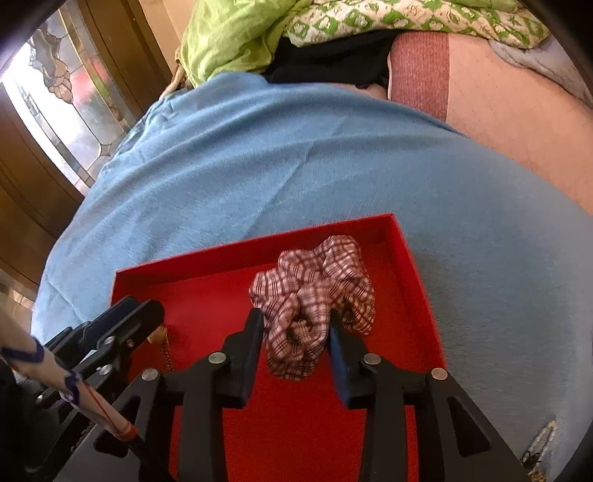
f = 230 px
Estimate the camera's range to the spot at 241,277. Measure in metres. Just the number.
0.175
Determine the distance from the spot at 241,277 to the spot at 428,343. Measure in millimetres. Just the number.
142
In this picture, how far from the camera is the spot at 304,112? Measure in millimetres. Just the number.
272
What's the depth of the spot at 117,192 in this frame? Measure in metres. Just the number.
0.262
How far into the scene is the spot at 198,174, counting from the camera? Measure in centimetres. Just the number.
23.8
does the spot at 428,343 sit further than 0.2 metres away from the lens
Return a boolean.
False
